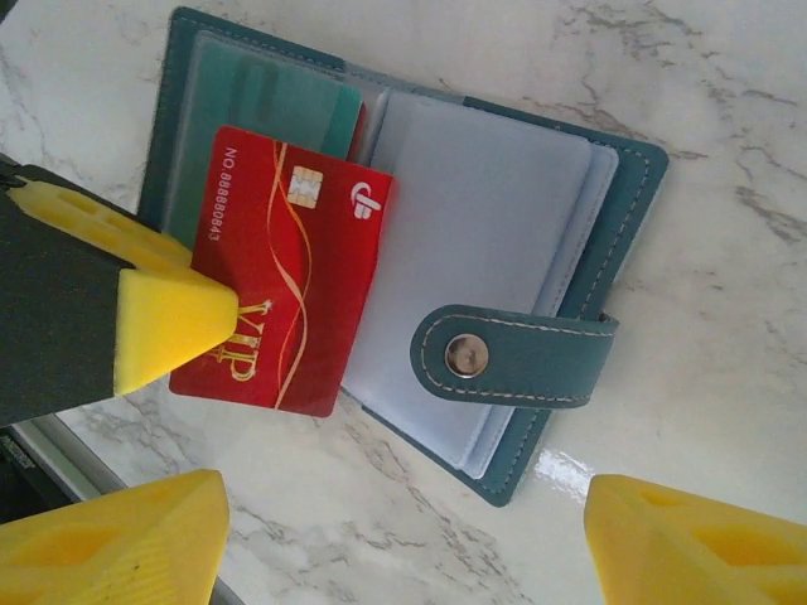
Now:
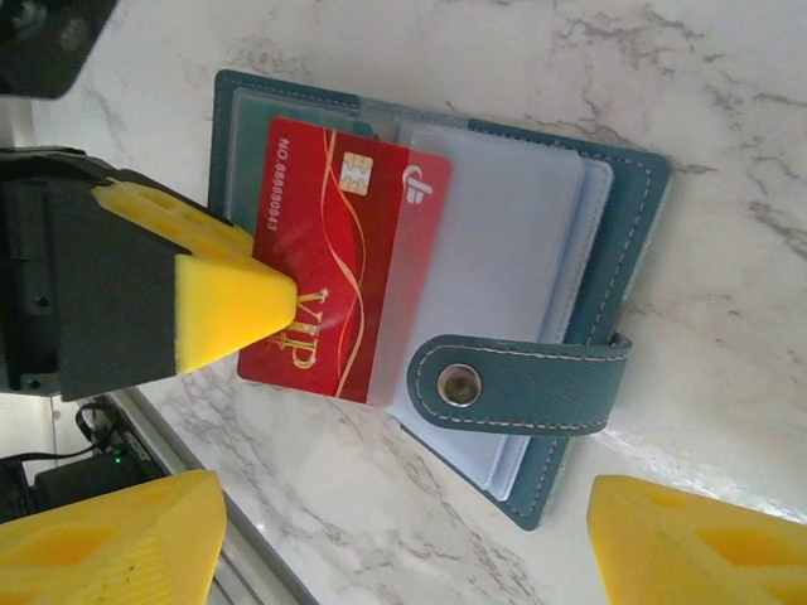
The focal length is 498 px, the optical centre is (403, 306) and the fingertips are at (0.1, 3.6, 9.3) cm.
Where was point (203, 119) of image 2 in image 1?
[141, 80]
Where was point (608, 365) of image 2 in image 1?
[601, 340]
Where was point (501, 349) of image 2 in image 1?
[508, 321]
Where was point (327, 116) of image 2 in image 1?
[309, 77]
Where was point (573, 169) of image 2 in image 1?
[581, 154]
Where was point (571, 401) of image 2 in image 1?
[568, 374]
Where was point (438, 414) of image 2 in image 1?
[442, 385]
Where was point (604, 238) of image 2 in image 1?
[602, 221]
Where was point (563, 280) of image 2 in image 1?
[561, 259]
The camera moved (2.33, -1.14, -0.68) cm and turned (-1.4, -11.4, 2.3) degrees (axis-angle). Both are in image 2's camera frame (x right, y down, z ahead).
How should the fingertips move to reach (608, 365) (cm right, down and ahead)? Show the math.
Same point in image 1: (601, 340)
Lens distortion: small
Corrected for the turn = (601, 340) rotated by (1.4, 11.4, -2.3) degrees = (728, 320)
Disparity in x = 728 - 608 = 120 px
Pixels from centre = 728 - 403 = 325 px
Depth = (focal length * move right - pixels from centre * move ahead) / disparity = (498 * 2.33 - 325 * (-0.68)) / 120 = (1160.34 - (-221)) / 120 = 1381.34 / 120 = 11.5 cm
Right of the camera = (x - centre x) * depth / focal length = (608 - 403) * 11.5 / 498 = 4.7 cm
Down from the camera = (y - centre y) * depth / focal length = (365 - 306) * 11.5 / 498 = 1.4 cm
Offset = (right, down, depth) - fingertips = (4.7, 1.4, 11.5) - (0.1, 3.6, 9.3) = (4.6, -2.2, 2.2) cm
Between the fingers? no
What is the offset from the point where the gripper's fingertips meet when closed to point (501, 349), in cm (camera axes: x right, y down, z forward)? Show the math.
Same point in image 1: (508, 321)
Lens distortion: small
Corrected for the turn = (508, 321) rotated by (1.4, 11.4, -2.3) degrees = (618, 303)
Disparity in x = 618 - 501 = 117 px
Pixels from centre = 618 - 403 = 215 px
Depth = (focal length * move right - pixels from centre * move ahead) / disparity = (498 * 2.33 - 215 * (-0.68)) / 117 = (1160.34 - (-146.2)) / 117 = 1306.54 / 117 = 11.2 cm
Right of the camera = (x - centre x) * depth / focal length = (501 - 403) * 11.2 / 498 = 2.2 cm
Down from the camera = (y - centre y) * depth / focal length = (349 - 306) * 11.2 / 498 = 1.0 cm
Offset = (right, down, depth) - fingertips = (2.2, 1.0, 11.2) - (0.1, 3.6, 9.3) = (2.1, -2.6, 1.9) cm
Between the fingers? no
